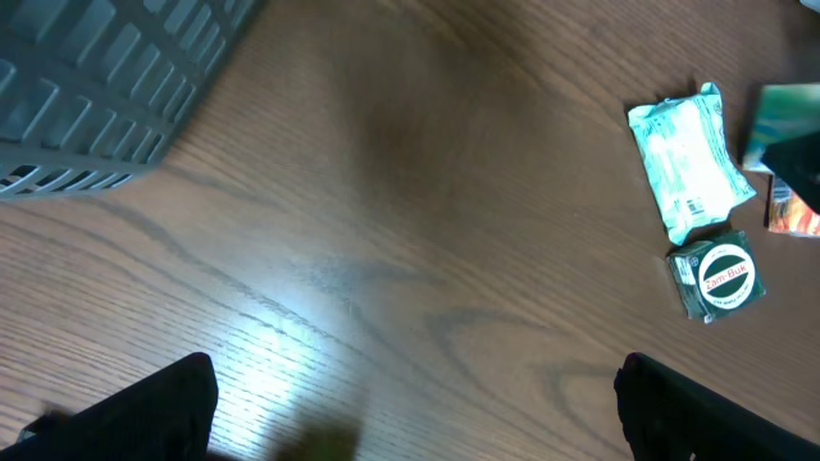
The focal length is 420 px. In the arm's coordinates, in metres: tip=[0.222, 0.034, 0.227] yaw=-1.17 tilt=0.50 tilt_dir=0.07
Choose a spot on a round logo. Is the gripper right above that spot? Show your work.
Round logo: pixel (727, 266)
Spot straight below the gripper: (359, 276)
Error right in the image: about 0.312 m
Error up in the image: about 0.009 m
Image right, in the arm's axes = (cos(yaw), sin(yaw)) = (cos(-1.17), sin(-1.17)) = (0.390, -0.921)
Image up, in the arm's axes = (-sin(yaw), cos(yaw)) = (0.921, 0.390)
Move = error right * image right + error up * image up = 0.312 * (0.390, -0.921) + 0.009 * (0.921, 0.390) = (0.130, -0.284) m
Target = tip + move = (0.222, 0.034) + (0.130, -0.284) = (0.352, -0.250) m
Length of the move = sqrt(0.130^2 + (-0.284)^2) = 0.312 m
Lined up (within 0.02 m)? 0.312 >= 0.02, so no
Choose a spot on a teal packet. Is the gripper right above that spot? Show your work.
Teal packet: pixel (698, 185)
Spot straight below the gripper: (359, 276)
Error right in the image: about 0.275 m
Error up in the image: about 0.078 m
Image right, in the arm's axes = (cos(yaw), sin(yaw)) = (cos(-1.17), sin(-1.17)) = (0.390, -0.921)
Image up, in the arm's axes = (-sin(yaw), cos(yaw)) = (0.921, 0.390)
Move = error right * image right + error up * image up = 0.275 * (0.390, -0.921) + 0.078 * (0.921, 0.390) = (0.179, -0.223) m
Target = tip + move = (0.222, 0.034) + (0.179, -0.223) = (0.401, -0.189) m
Length of the move = sqrt(0.179^2 + (-0.223)^2) = 0.286 m
Lined up (within 0.02 m)? 0.286 >= 0.02, so no
